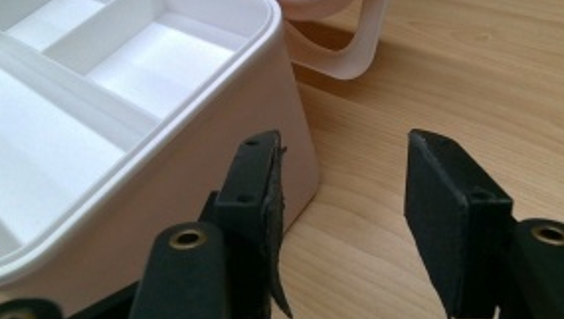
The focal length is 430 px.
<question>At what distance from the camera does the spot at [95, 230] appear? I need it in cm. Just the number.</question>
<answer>15.1</answer>
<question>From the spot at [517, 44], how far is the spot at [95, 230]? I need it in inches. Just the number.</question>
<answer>12.4</answer>
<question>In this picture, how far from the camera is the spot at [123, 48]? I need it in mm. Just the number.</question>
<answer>246</answer>
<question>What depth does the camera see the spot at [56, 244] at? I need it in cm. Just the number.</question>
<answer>14.0</answer>
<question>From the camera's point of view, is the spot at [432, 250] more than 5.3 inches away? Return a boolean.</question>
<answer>False</answer>
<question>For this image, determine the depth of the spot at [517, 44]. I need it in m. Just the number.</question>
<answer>0.314</answer>
